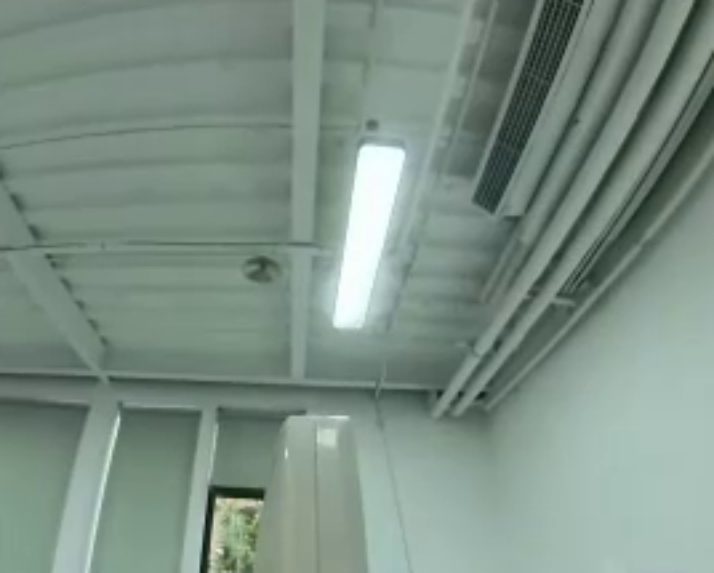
camera range to the spot at [241, 513] ... 9.7 feet
the spot at [227, 281] distance from viewpoint ... 9.1 feet
distance the spot at [622, 126] to the spot at [360, 446] ... 9.5 feet
closest between the spot at [360, 446] and the spot at [622, 126] ... The spot at [622, 126]
